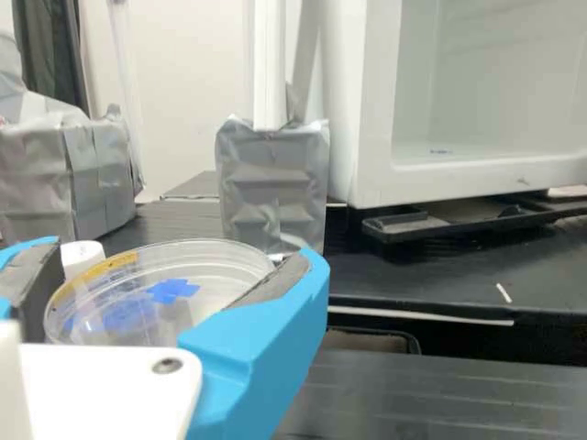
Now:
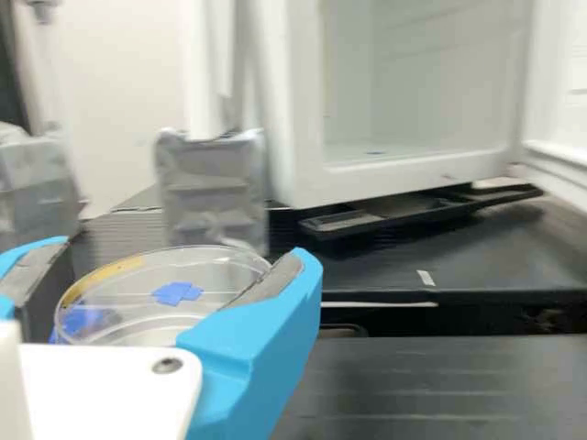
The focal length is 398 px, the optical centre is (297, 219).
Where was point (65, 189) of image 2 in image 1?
[123, 173]
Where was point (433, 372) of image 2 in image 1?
[532, 406]
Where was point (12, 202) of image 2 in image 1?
[72, 183]
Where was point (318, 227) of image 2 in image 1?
[383, 229]
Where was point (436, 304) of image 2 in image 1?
[512, 323]
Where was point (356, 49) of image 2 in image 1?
[419, 42]
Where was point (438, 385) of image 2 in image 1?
[541, 422]
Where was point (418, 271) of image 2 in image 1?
[497, 285]
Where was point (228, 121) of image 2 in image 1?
[289, 111]
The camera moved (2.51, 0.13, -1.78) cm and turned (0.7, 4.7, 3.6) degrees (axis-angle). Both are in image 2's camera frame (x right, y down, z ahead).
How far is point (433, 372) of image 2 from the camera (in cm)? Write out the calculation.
Same point in image 1: (532, 406)
Lens distortion: small
Corrected for the turn = (532, 406) rotated by (-0.7, -4.7, -3.6) degrees = (502, 390)
Shift in x = 502 - 433 = 69 px
Pixels from centre = 502 - 297 = 205 px
Depth = (focal length * move right - pixels from centre * move ahead) / shift = (398 * 2.51 - 205 * (-1.78)) / 69 = (998.98 - (-364.9)) / 69 = 1363.88 / 69 = 19.8 cm
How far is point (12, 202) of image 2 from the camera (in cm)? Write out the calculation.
Same point in image 1: (72, 183)
Lens distortion: small
Corrected for the turn = (72, 183) rotated by (-0.7, -4.7, -3.6) degrees = (25, 202)
Shift in x = 25 - 12 = 13 px
Pixels from centre = 25 - 297 = -272 px
Depth = (focal length * move right - pixels from centre * move ahead) / shift = (398 * 2.51 - (-272) * (-1.78)) / 13 = (998.98 - 484.16) / 13 = 514.82 / 13 = 39.6 cm
